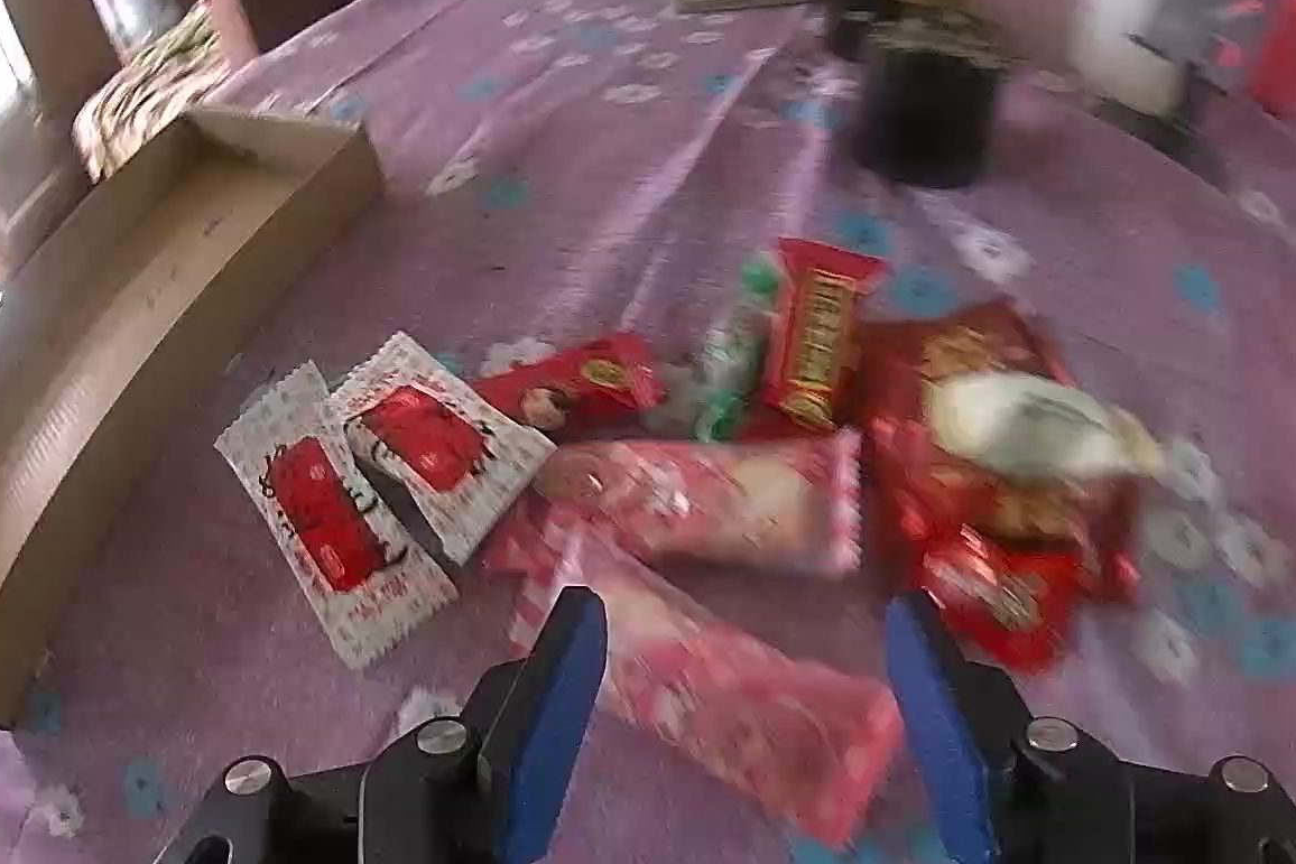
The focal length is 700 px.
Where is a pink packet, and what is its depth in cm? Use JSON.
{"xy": [770, 505], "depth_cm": 17.1}
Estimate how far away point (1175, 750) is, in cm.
14.4
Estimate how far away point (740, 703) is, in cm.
14.8
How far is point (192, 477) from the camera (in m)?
0.19
